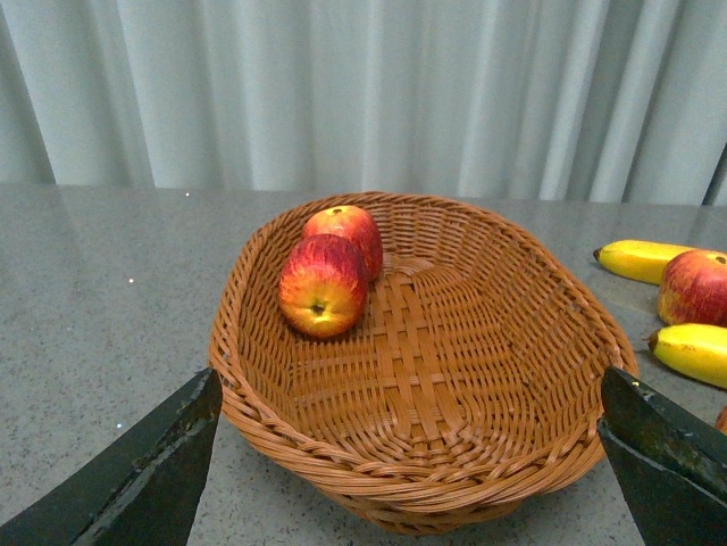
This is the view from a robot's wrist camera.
If the shorter banana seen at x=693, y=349 slid steadily leftward across the picture while the apple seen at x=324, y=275 stayed put, would their side-to-side gap shrink at first?
Answer:
yes
In a pixel editor, which arrow, left or right, would you hold to drag a marker placed on the apple over to the shorter banana?
Answer:
right
